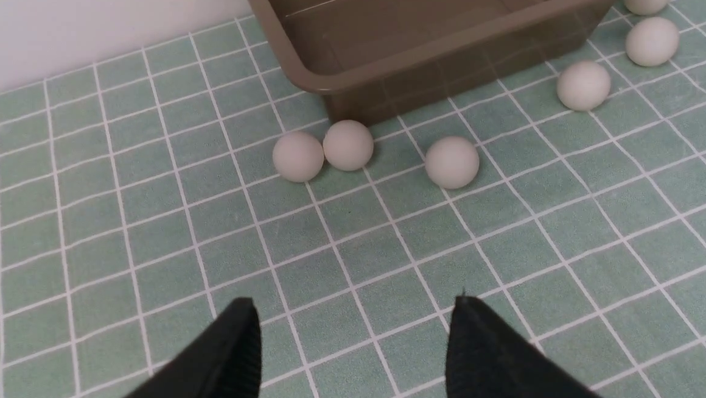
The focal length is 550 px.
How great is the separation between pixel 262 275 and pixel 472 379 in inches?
12.18

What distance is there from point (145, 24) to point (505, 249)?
1.300ft

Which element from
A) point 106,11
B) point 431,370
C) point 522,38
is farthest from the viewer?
point 106,11

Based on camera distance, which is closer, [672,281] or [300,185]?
[672,281]

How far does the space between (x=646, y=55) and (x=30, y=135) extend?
0.54 metres

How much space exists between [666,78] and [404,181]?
0.25 metres

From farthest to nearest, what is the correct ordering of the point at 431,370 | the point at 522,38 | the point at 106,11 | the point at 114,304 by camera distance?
the point at 106,11
the point at 522,38
the point at 114,304
the point at 431,370

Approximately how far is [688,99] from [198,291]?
422 millimetres

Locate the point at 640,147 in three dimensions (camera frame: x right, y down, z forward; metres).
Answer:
(0.226, -0.041, 0.439)

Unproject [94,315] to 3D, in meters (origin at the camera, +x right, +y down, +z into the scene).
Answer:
(-0.182, 0.082, 0.385)

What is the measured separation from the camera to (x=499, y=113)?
467mm

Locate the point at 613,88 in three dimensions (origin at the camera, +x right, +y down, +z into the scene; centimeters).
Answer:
(22.1, -9.4, 47.4)

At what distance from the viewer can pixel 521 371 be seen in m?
0.09

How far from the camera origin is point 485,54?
0.43m

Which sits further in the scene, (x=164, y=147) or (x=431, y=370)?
(x=164, y=147)

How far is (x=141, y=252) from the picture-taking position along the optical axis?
16.21 inches

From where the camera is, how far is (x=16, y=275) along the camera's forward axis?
40.7cm

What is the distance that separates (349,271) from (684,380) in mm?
219

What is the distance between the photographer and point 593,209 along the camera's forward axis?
1.344ft

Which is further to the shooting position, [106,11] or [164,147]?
[106,11]

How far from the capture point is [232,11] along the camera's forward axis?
0.56m

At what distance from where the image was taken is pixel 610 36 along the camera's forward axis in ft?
1.68

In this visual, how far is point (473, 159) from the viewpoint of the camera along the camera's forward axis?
1.332 ft
